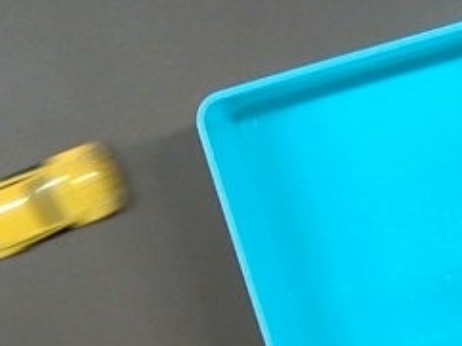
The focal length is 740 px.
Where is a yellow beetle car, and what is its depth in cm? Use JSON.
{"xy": [73, 190], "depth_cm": 46.0}
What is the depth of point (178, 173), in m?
0.468
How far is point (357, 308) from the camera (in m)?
0.491
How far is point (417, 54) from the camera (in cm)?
44.3
